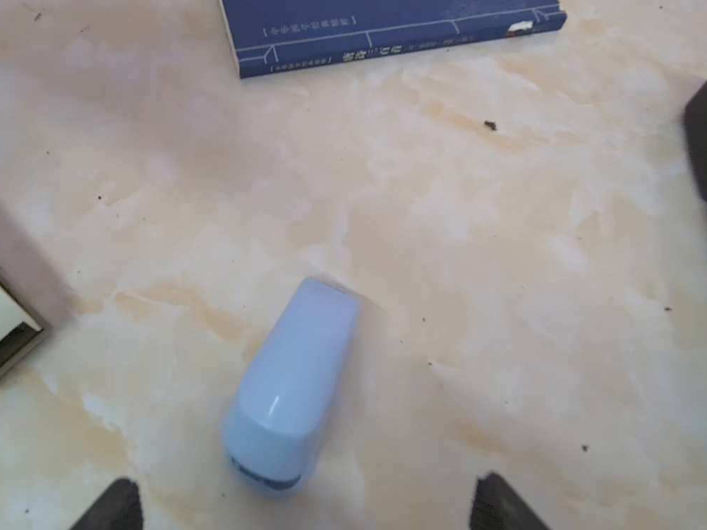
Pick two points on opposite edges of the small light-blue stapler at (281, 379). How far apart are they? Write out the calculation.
Physical size ≈ 2.4 cm
Endpoints: (249, 366), (333, 400)
Size in pixels = √((333 − 249)² + (400 − 366)²) = 91 px
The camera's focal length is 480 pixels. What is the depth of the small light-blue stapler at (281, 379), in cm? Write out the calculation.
Depth = focal length × physical size ÷ size in pixels = 480 × 2.4 ÷ 91 = 12.7 cm
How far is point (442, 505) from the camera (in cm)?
14.8
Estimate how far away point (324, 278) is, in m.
0.184
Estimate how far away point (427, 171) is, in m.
0.213
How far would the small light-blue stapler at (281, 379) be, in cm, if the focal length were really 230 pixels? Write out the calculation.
Depth = focal length × physical size ÷ size in pixels = 230 × 2.4 ÷ 91 = 6.1 cm
